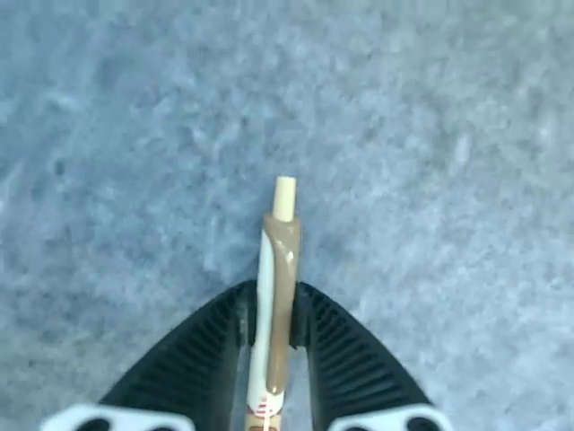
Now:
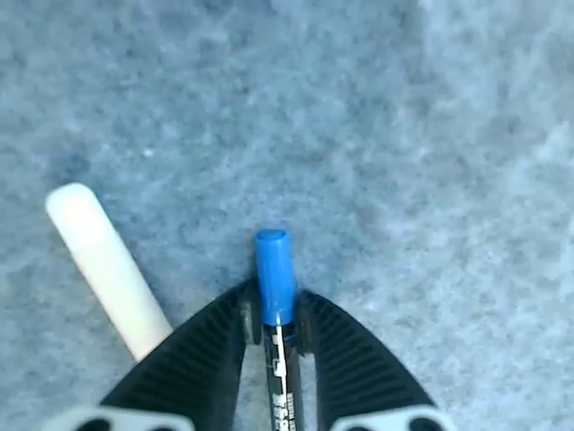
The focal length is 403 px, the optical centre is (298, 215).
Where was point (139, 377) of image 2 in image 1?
on the gripper
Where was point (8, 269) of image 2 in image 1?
out of view
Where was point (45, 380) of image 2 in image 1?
out of view
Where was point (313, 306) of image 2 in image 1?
on the gripper
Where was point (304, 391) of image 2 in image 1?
out of view
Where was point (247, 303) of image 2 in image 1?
on the gripper
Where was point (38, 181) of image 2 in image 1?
out of view
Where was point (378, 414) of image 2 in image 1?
on the gripper
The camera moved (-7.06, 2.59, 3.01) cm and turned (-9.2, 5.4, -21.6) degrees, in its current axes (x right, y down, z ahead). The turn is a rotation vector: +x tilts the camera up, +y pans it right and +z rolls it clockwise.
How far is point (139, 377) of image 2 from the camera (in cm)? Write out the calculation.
In image 1: it moves with the camera, so can't triangulate
Depth by eye ≈ 8.7 cm
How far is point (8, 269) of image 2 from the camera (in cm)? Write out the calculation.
In image 1: out of view, so can't triangulate
Depth by eye ≈ 13.1 cm
